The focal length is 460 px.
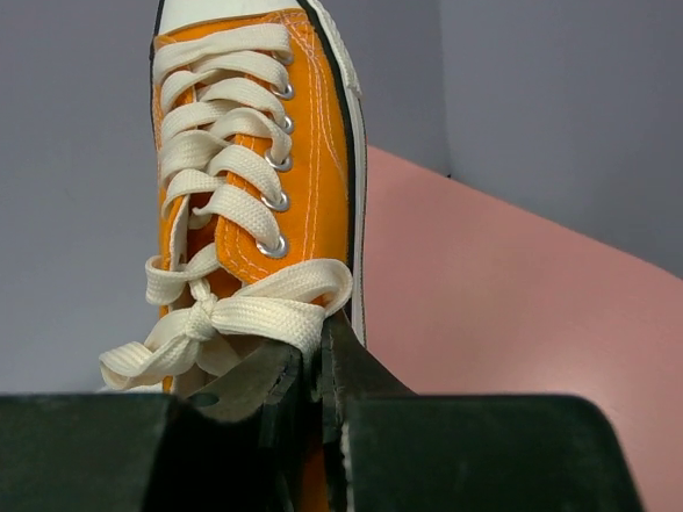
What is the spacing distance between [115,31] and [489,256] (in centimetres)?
41.2

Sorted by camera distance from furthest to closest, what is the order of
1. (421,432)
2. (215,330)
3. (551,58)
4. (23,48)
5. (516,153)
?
1. (516,153)
2. (551,58)
3. (23,48)
4. (215,330)
5. (421,432)

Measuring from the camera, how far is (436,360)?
0.27 meters

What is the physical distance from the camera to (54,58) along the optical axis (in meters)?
0.43

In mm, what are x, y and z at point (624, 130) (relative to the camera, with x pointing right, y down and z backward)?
(283, -126, -460)

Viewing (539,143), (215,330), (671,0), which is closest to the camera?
(215,330)

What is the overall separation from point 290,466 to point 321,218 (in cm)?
8.0

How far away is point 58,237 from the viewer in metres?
0.55

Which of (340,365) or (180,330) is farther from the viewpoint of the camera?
(180,330)

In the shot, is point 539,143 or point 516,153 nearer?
point 539,143

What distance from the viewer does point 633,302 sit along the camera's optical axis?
0.27 m

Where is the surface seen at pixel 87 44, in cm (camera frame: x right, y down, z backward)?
(-24.7, -20.6, -43.7)

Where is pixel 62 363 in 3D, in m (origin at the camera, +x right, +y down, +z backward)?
(-0.423, 0.163, -0.680)

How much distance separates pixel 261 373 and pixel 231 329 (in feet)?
0.11

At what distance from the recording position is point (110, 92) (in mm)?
475

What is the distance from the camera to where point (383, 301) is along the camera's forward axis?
30.3 cm

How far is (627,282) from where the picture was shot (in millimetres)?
274

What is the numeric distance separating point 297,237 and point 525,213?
0.23 m

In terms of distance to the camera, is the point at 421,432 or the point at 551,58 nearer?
the point at 421,432

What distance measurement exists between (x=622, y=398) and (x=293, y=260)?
7.94 inches

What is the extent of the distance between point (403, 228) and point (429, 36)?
40.8 cm

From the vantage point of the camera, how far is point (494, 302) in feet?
0.94

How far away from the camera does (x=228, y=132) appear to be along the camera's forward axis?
0.483ft
